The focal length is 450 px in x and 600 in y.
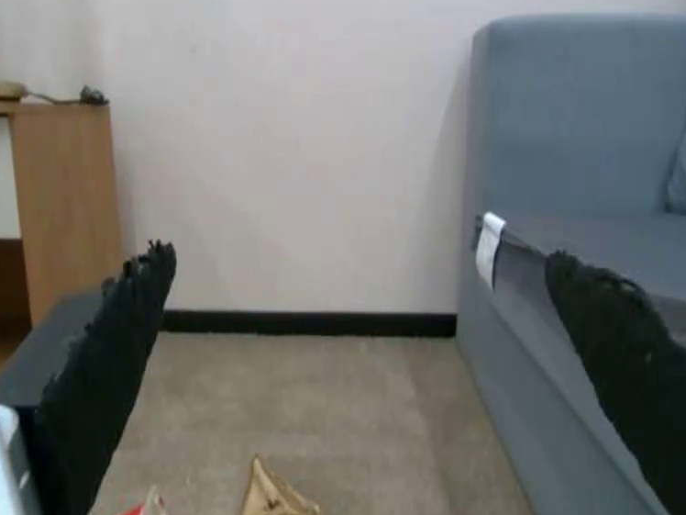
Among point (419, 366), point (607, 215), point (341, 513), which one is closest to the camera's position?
point (341, 513)

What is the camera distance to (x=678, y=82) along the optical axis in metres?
0.90

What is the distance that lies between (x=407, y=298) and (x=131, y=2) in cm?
87.0

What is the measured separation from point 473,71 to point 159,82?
0.75 metres

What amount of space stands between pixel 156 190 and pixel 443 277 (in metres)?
0.75

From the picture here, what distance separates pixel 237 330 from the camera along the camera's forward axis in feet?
3.87

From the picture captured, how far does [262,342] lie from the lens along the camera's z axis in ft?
3.77

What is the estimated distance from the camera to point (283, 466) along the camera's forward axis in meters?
0.76

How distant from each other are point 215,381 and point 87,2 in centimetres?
73.7

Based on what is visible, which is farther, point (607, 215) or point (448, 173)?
point (448, 173)

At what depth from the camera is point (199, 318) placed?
1.17 meters

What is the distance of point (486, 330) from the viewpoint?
920mm

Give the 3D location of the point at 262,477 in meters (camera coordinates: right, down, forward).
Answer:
(-0.124, 0.255, 0.682)

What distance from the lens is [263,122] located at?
3.590 feet

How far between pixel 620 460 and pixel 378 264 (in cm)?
74.7

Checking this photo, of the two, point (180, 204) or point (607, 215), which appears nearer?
point (607, 215)

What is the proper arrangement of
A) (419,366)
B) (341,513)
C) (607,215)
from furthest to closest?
(419,366) → (607,215) → (341,513)

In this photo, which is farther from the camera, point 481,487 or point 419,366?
point 419,366

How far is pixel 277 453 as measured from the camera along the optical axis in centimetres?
78.7

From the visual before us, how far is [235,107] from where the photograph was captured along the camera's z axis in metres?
1.09

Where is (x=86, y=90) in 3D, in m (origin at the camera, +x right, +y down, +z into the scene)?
(-0.589, -0.288, 1.000)

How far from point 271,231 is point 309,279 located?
0.14 meters

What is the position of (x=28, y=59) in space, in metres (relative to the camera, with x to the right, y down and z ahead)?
(-0.762, -0.361, 1.048)
